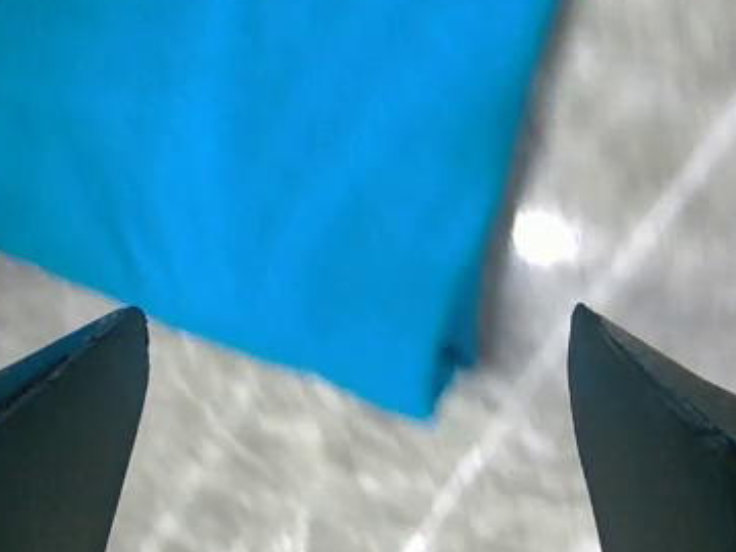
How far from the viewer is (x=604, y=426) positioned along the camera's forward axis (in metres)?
0.12

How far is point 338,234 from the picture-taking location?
0.22 meters

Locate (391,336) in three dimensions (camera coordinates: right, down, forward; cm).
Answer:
(0.6, 1.6, 22.1)

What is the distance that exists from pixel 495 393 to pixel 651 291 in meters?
0.06

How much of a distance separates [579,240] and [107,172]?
15.2 cm

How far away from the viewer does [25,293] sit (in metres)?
0.33

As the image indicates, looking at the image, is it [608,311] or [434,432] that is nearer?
[608,311]

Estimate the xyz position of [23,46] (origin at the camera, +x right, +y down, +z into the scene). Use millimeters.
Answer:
(-115, -77, 265)

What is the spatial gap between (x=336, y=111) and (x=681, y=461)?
5.93 inches

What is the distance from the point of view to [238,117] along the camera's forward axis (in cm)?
23.3

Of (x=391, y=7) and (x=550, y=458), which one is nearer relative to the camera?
(x=391, y=7)

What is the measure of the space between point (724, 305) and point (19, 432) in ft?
0.56

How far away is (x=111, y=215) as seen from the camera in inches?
10.55

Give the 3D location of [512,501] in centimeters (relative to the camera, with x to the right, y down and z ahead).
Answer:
(4.5, 7.0, 25.3)

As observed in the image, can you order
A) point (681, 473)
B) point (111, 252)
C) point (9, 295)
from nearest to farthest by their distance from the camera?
1. point (681, 473)
2. point (111, 252)
3. point (9, 295)

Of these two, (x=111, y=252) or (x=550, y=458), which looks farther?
(x=111, y=252)

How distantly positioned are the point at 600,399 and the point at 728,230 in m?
0.10

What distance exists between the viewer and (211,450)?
306mm

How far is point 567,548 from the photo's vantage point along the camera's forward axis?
0.25 m

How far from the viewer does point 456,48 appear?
0.20 metres

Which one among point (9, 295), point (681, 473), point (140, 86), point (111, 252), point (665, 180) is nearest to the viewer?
point (681, 473)

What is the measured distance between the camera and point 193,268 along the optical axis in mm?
256
